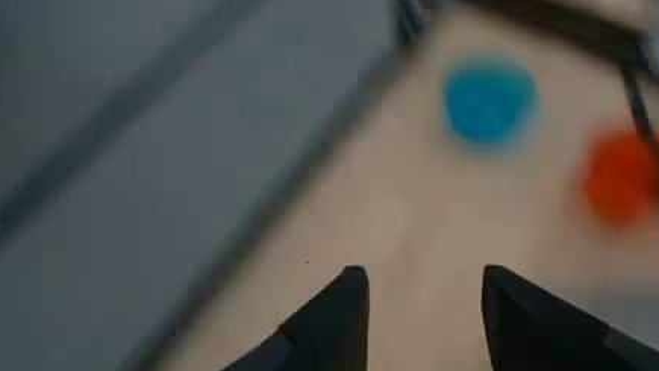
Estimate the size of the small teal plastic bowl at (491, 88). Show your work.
Physical span ≈ 11.5 cm
Edge pixels: (444, 101), (535, 101)
Span in the image = 535 − 444 = 91 px
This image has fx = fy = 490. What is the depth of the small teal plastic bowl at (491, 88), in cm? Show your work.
Distance from the camera = focal length × physical span ÷ span in the image = 490 × 11.5 ÷ 91 = 61.9 cm
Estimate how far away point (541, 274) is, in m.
0.53
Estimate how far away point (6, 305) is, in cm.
124.2
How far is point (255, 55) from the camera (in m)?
1.68
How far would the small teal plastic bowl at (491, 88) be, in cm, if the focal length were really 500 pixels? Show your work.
Distance from the camera = focal length × physical span ÷ span in the image = 500 × 11.5 ÷ 91 = 63.2 cm
